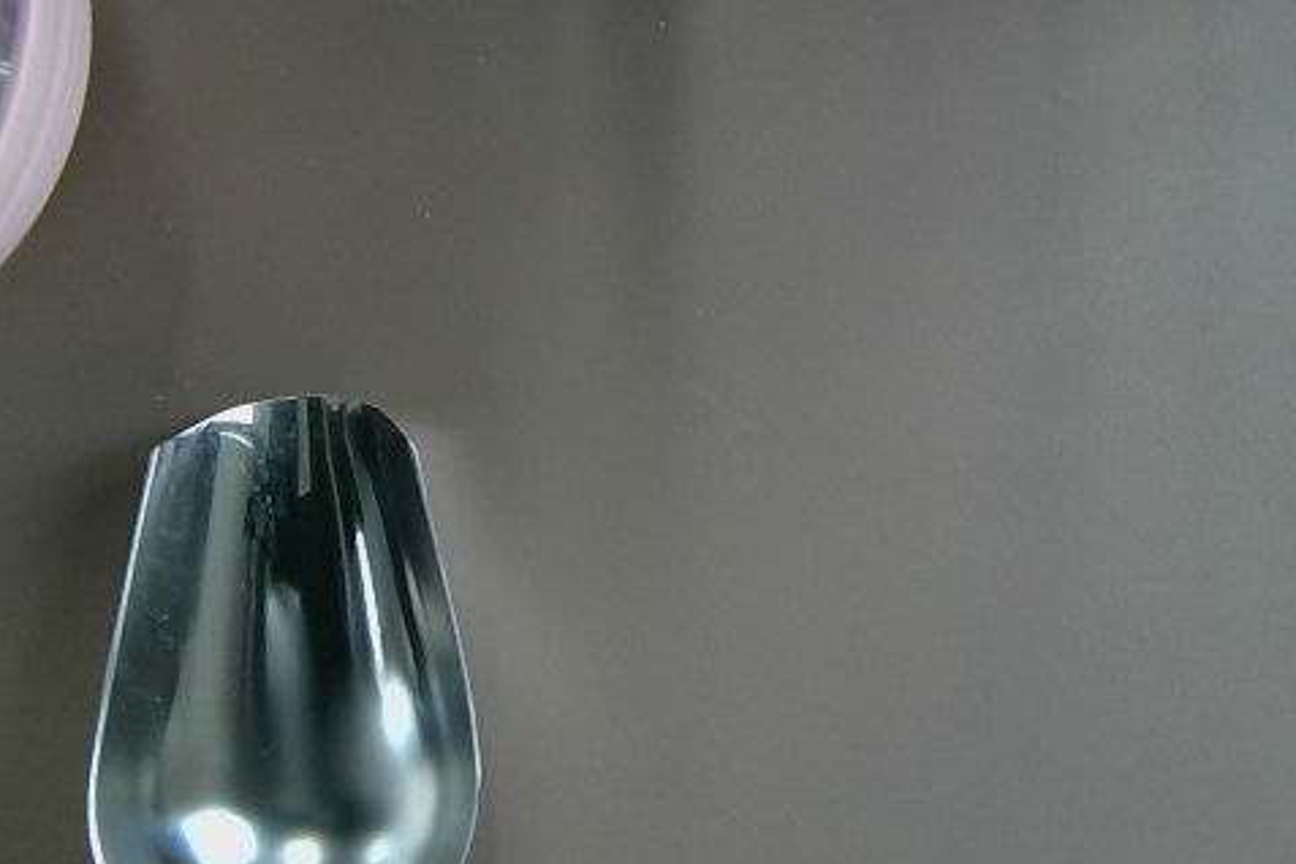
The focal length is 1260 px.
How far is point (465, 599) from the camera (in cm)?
35.0
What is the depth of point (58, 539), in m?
0.349
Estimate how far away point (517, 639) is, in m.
0.351
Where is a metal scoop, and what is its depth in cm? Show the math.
Pixel: (283, 783)
Edge pixels: (105, 690), (476, 746)
Size in pixels = sqrt((476 - 105)^2 + (746 - 690)^2) = 375 px
Real size: about 9.5 cm
Depth = focal length * real size / size in pixels = 1260 * 9.5 / 375 = 31.9 cm
